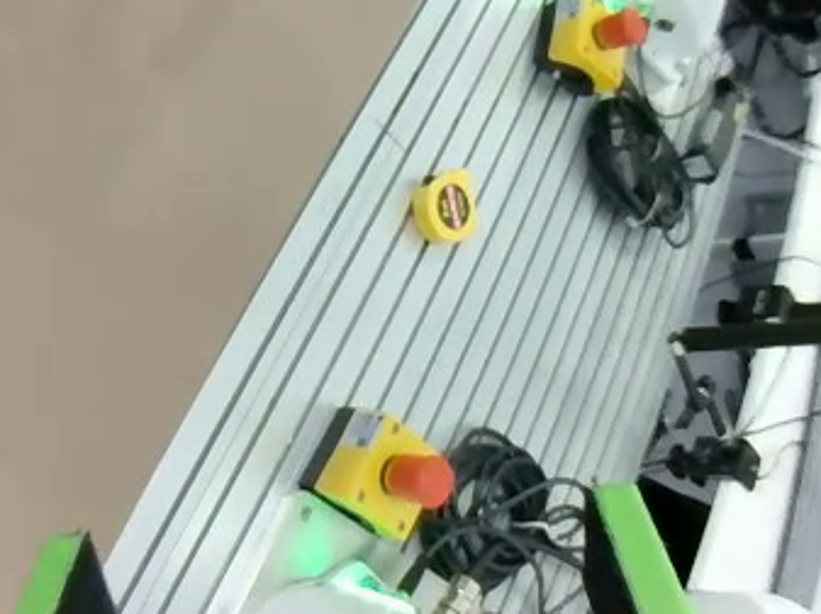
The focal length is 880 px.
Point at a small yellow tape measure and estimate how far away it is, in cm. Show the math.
Location: (444, 203)
Endpoints: (441, 172), (446, 243)
Size in the image = √((446 − 441)² + (243 − 172)²) = 71 px
True size ≈ 5.9 cm
Depth = focal length × true size / size in the image = 880 × 5.9 / 71 = 73.1 cm
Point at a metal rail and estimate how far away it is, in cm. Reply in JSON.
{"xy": [449, 337], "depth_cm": 76.7}
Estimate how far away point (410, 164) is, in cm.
74.7
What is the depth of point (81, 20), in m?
0.416
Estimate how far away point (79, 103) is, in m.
0.415
